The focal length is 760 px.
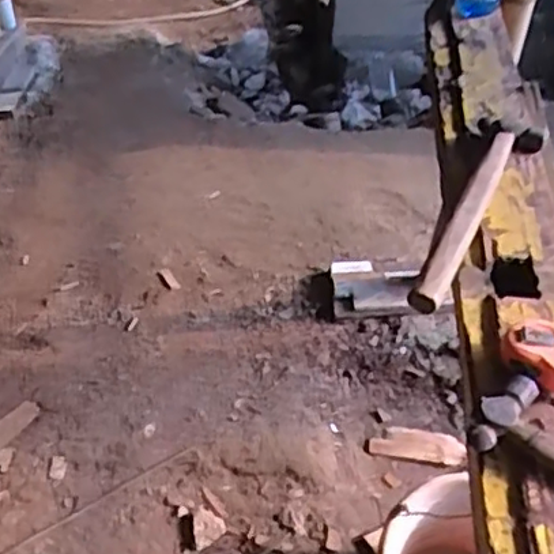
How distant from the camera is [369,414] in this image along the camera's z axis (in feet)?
5.517

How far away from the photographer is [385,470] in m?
1.615

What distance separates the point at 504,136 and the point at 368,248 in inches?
44.24

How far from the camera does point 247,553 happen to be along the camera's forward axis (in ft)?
4.710

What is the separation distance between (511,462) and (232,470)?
0.997 m

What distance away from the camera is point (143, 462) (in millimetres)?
1561

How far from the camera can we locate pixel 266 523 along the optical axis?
1.483 metres

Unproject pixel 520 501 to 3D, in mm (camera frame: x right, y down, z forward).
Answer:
(187, 173, 610)

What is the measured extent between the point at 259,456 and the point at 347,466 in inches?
7.11

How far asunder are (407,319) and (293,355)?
28.3cm

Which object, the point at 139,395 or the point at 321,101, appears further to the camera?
the point at 321,101

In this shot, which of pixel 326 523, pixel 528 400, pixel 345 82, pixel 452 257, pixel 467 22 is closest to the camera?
pixel 528 400

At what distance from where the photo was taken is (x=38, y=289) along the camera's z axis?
2.093 metres

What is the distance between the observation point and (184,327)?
187.5 centimetres

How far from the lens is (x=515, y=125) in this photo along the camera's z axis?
945 millimetres

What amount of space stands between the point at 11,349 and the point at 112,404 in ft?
1.201

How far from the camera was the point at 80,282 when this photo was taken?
6.831 ft

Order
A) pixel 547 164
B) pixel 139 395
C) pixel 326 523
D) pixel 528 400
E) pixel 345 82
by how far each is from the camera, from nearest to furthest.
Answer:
pixel 528 400, pixel 547 164, pixel 326 523, pixel 139 395, pixel 345 82

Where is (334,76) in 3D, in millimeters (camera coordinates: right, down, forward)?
(213, -749, 2875)

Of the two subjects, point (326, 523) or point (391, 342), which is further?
point (391, 342)

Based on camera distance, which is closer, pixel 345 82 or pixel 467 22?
pixel 467 22

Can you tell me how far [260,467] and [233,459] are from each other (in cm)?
5.8

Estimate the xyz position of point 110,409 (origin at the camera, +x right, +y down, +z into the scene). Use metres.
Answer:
(-0.375, 0.299, 1.707)
